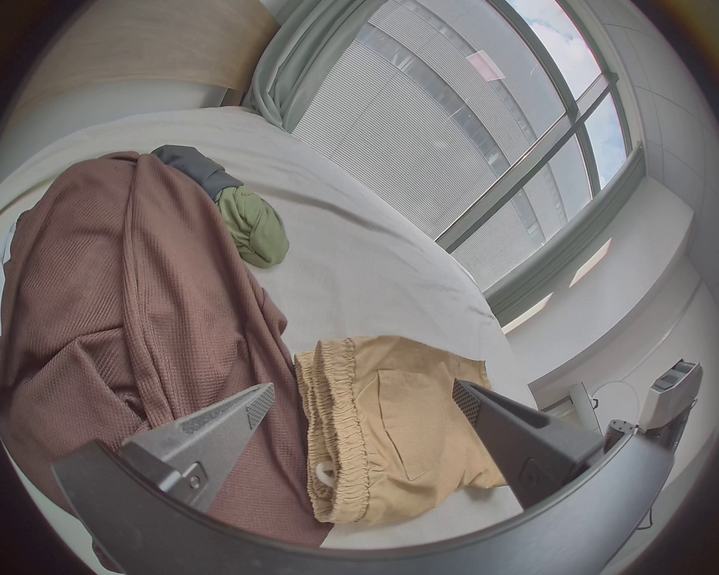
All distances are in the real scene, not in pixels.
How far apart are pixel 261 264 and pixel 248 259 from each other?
18 millimetres

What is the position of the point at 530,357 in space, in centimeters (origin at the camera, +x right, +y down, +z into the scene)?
(160.9, 66.0, 138.9)

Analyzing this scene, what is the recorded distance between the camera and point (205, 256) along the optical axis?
157mm

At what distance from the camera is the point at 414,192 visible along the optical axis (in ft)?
3.890

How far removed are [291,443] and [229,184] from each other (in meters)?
0.306

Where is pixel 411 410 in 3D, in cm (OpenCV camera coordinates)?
(6.5, 15.4, 21.3)

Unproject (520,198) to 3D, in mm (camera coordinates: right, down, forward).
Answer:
(1195, -662, 1094)

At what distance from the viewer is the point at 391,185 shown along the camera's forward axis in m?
1.146

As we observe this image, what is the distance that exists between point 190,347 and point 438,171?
1.414 m

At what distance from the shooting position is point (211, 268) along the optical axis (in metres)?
0.156

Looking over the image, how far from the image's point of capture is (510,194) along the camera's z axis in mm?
1053

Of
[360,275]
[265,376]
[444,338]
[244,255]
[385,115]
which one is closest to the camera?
[265,376]

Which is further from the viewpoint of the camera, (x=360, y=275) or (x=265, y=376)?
(x=360, y=275)

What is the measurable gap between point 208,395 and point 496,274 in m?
1.994

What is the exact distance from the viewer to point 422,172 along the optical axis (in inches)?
43.13

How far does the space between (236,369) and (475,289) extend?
54.40 inches

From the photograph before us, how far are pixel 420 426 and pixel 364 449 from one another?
120 mm

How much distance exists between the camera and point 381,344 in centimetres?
20.9

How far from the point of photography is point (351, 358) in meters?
0.169

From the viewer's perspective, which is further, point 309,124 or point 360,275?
point 309,124

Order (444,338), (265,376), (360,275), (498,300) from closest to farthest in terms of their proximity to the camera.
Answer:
(265,376), (360,275), (444,338), (498,300)

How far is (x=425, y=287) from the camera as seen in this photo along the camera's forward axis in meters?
0.550
